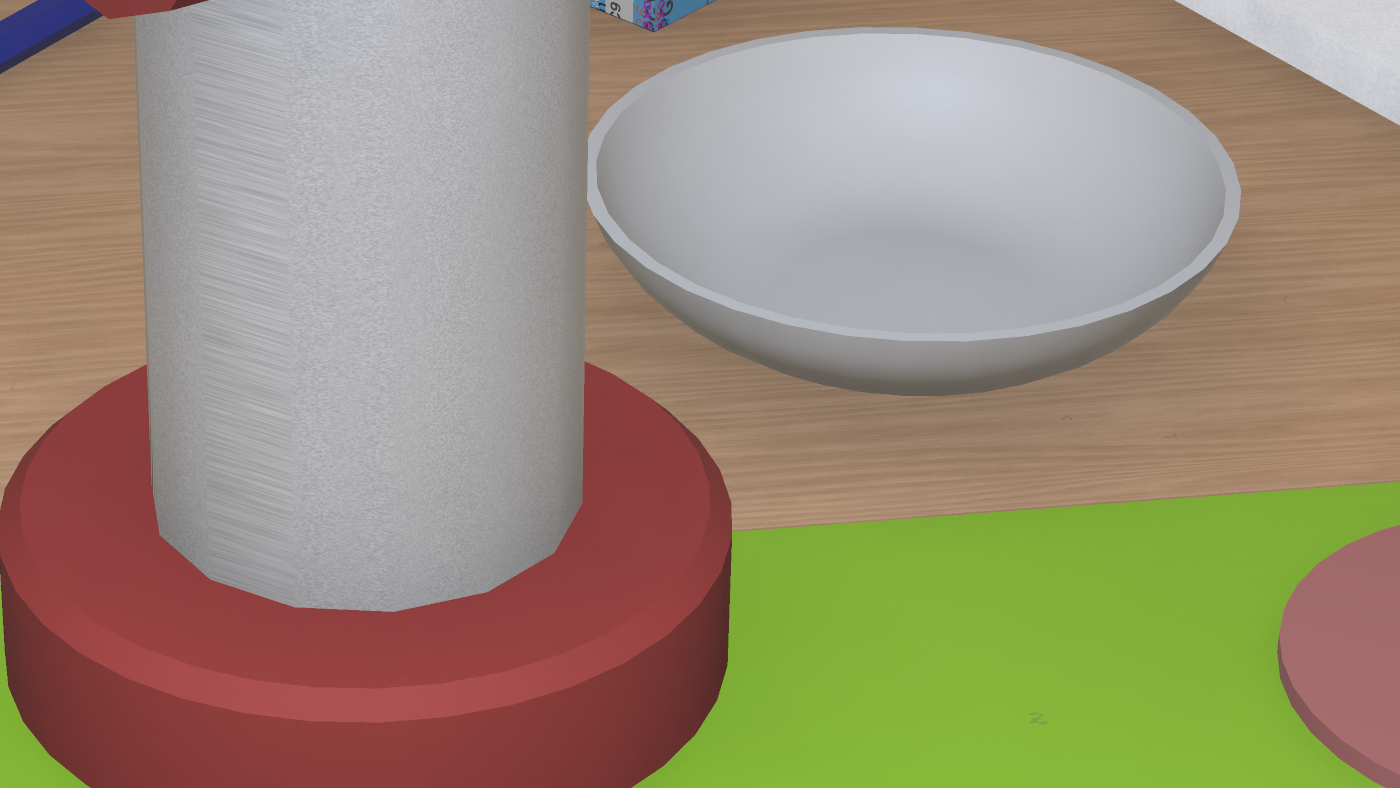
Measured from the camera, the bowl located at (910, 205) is 0.994m away.
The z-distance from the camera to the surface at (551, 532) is 0.818m.
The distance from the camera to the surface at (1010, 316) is 0.957m.
